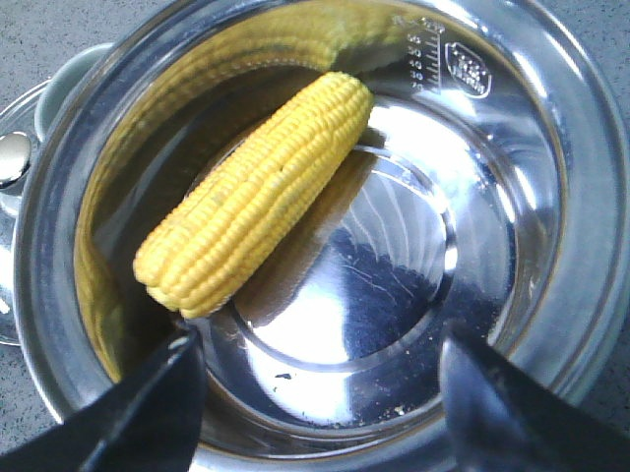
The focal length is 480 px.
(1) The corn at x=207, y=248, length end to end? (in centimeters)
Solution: 15.2 cm end to end.
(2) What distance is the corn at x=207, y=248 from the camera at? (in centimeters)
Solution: 22.9 cm, roughly.
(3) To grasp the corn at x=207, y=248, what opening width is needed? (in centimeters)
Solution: I'd put it at 4.7 cm.
